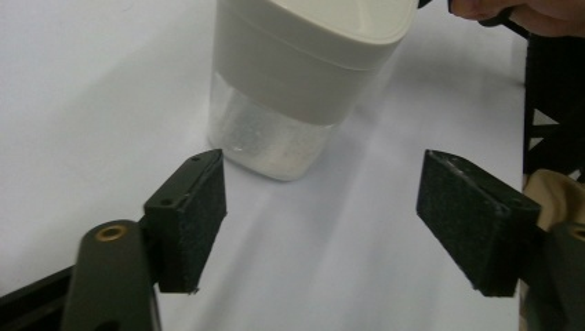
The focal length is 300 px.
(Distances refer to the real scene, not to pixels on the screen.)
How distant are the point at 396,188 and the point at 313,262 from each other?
0.09 m

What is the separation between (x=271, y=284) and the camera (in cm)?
16.2

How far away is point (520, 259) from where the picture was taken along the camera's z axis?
2.81 inches

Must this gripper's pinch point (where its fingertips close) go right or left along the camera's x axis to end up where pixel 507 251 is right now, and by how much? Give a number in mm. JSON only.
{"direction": "right", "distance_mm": 41}

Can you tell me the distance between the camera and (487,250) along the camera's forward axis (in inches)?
2.88

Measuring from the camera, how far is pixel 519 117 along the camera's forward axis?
0.30m

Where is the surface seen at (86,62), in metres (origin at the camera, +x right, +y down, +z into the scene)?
(-0.135, -0.067, 0.195)

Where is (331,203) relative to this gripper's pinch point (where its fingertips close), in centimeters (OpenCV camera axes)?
(1.6, 1.9, 8.3)

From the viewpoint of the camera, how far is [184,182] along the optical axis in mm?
80

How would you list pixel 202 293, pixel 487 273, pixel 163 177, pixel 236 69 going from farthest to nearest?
1. pixel 163 177
2. pixel 202 293
3. pixel 236 69
4. pixel 487 273

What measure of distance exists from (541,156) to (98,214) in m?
0.55

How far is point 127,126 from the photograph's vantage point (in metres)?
0.18

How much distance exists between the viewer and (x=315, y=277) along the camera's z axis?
0.558 ft

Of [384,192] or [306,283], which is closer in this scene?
[306,283]

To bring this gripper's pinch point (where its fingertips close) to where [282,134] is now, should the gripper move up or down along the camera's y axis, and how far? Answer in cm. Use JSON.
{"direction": "up", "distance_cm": 2.1}

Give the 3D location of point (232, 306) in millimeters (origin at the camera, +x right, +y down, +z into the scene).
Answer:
(-30, 73, 152)

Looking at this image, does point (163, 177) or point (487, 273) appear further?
point (163, 177)

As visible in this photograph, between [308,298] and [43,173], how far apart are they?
15.7 cm

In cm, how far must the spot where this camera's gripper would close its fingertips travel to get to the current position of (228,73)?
6.1

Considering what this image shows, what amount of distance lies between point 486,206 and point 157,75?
206 mm

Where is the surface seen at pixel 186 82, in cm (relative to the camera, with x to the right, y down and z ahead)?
(-7.3, -5.8, 20.9)

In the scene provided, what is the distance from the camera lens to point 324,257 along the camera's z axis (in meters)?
0.18

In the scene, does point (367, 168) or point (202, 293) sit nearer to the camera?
point (202, 293)

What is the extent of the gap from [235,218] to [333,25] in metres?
0.12

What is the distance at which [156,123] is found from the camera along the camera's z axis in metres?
0.19

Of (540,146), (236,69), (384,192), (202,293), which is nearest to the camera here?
(236,69)

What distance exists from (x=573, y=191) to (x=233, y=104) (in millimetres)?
354
